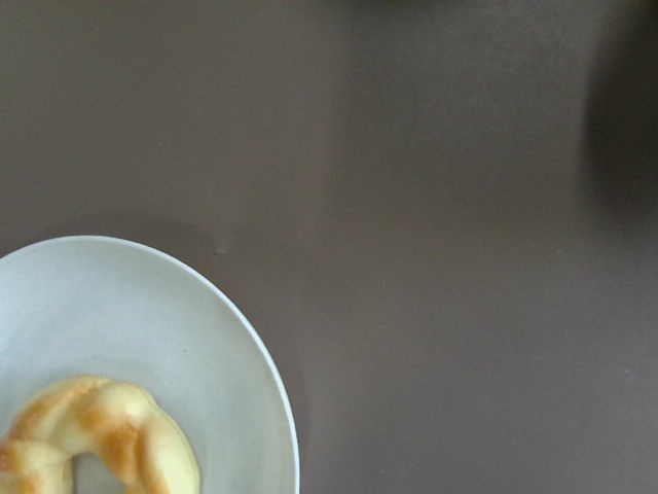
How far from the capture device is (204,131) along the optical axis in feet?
0.79

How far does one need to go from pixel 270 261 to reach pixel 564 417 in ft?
0.49

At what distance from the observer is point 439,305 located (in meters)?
0.22

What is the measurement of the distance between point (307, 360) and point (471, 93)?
5.73 inches

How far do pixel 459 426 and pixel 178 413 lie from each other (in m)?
0.13

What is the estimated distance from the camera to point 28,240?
0.26 meters

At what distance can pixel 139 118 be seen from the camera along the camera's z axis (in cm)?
24.6

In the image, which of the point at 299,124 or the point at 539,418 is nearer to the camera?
the point at 539,418

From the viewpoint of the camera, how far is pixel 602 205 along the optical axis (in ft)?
0.67

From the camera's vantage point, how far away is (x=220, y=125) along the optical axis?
0.24 metres

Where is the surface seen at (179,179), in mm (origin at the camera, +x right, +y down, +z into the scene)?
(-77, -33, 241)

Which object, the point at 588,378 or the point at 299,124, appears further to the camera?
the point at 299,124

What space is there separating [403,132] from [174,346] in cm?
15.0

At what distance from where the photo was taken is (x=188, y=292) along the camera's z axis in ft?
0.74

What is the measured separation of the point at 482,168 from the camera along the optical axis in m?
0.21

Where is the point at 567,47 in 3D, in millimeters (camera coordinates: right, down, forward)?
(105, -87, 210)

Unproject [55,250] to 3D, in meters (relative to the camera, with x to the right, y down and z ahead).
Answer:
(-0.135, 0.003, 0.233)

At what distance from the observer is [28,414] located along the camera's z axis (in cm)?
21.7

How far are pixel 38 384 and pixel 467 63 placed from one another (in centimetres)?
26.3

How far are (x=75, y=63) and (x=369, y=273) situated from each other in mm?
194

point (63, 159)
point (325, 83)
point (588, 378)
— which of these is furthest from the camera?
point (63, 159)

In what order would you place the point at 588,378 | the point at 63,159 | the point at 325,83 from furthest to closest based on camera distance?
1. the point at 63,159
2. the point at 325,83
3. the point at 588,378

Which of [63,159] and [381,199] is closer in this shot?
[381,199]
